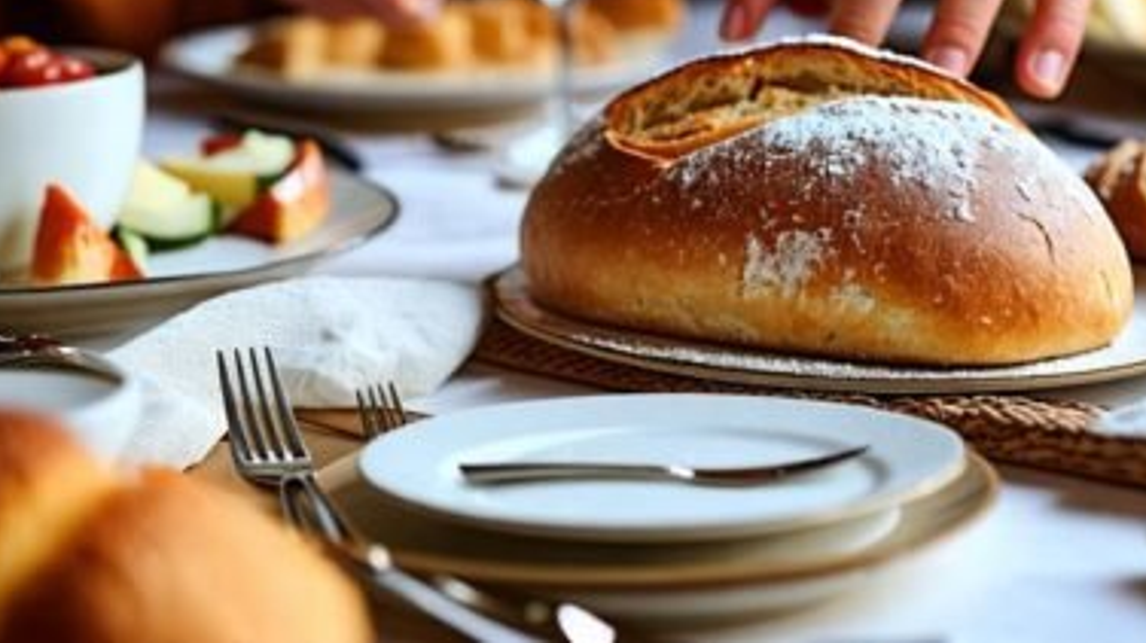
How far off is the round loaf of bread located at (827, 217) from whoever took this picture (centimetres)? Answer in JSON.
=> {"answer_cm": 135.5}
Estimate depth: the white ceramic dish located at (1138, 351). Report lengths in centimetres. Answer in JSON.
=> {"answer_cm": 136.3}
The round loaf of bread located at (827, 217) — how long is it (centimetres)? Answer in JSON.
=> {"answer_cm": 20.2}
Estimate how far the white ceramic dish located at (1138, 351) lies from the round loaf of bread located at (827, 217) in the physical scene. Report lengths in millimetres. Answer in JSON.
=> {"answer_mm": 117}
